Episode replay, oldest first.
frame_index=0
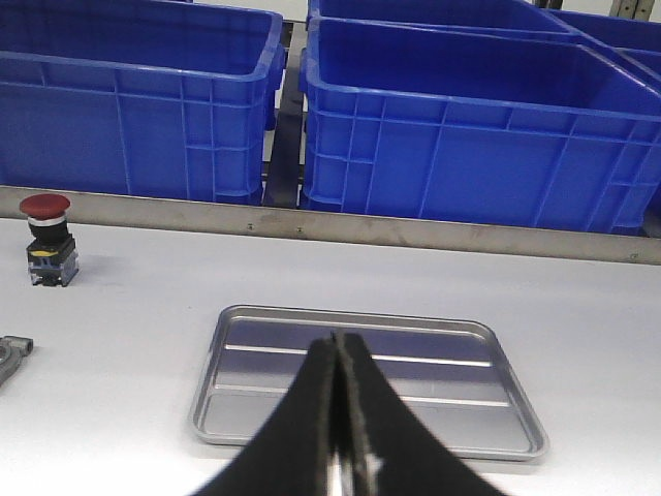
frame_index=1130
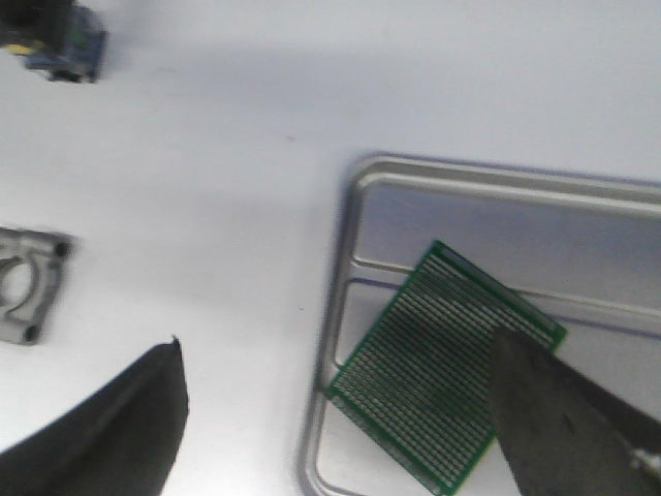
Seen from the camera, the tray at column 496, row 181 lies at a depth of 21.6 cm.
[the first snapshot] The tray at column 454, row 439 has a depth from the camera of 34.1 cm.
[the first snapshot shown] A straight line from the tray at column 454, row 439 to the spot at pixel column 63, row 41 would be 76.6 cm long.
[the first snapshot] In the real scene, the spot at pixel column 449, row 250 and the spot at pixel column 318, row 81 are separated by 24.4 cm, point to point.
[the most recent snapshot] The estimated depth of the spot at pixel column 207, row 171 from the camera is 24.8 cm.
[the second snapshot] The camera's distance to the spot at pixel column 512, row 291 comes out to 20.4 cm.
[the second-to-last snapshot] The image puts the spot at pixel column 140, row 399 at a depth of 35.1 cm.
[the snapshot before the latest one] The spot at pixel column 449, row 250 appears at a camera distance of 59.8 cm.
